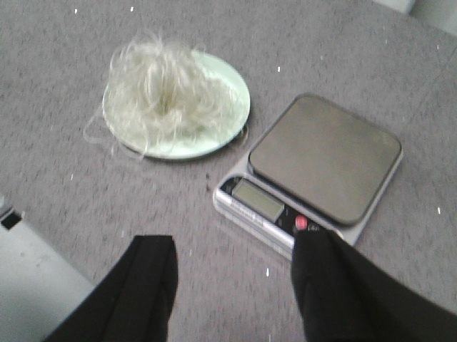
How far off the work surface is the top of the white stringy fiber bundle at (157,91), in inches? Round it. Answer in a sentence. It reaches 4 inches.
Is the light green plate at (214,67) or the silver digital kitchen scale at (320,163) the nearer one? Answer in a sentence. The silver digital kitchen scale is nearer.
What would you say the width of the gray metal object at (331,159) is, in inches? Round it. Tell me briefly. Roughly 5 inches.
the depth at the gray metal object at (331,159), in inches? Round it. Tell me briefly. Around 15 inches.
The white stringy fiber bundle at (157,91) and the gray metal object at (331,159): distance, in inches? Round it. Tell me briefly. Best guess: 8 inches.
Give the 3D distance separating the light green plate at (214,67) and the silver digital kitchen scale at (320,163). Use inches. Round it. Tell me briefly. About 8 inches apart.
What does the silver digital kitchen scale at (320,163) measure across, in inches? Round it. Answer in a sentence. I'd put it at 5 inches.
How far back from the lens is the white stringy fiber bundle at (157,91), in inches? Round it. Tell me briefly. 15 inches.
